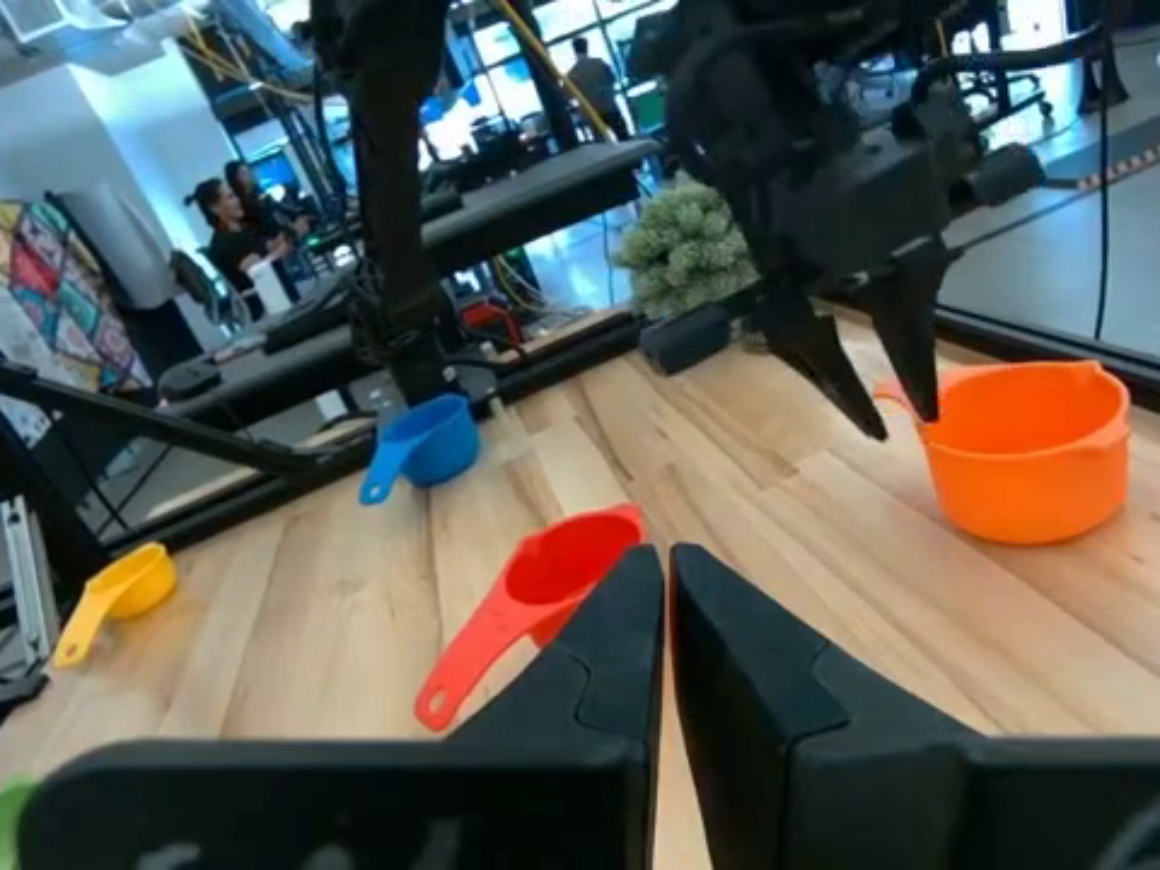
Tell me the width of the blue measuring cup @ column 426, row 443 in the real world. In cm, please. 8.6 cm
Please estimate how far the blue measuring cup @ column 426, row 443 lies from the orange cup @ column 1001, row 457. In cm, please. 42.8 cm
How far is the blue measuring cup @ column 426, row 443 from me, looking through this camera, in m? 0.627 m
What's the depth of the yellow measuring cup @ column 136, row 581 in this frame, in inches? 25.0 in
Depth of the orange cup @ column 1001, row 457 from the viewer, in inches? 12.9 in
